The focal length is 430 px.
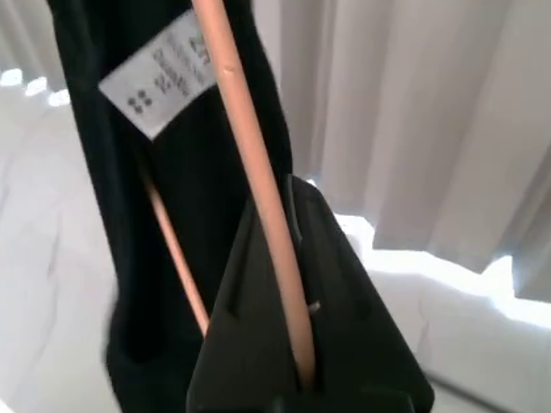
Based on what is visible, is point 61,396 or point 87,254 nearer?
point 61,396

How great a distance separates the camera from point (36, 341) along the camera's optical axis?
3.730 feet

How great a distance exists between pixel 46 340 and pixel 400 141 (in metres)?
1.085

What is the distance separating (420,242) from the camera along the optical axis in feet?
4.035

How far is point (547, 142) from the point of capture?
2.912 feet

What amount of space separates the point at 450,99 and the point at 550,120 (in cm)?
18.8

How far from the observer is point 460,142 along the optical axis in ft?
3.224

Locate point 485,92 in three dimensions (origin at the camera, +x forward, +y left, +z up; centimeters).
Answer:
(88.3, -42.5, 23.1)

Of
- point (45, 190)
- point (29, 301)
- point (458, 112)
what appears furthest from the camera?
point (45, 190)

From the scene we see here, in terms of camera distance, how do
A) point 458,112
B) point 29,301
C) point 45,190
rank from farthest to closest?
point 45,190
point 29,301
point 458,112

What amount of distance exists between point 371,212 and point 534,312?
19.04 inches

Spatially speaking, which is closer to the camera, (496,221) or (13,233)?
(496,221)

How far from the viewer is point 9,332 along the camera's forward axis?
1.155 metres

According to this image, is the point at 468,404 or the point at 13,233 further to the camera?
the point at 13,233

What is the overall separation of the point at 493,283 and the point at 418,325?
0.242 m

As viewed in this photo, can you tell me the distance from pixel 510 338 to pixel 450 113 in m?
0.597

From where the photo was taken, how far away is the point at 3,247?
1.344m

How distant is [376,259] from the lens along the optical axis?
127.5 cm

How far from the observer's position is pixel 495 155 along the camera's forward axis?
96.2 centimetres

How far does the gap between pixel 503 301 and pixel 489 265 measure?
4.03 inches

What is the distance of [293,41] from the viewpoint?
1023mm

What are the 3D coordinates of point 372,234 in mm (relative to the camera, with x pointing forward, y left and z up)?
(1280, -284, -83)

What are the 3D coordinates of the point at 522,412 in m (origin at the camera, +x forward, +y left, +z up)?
(1.003, -0.562, -0.470)
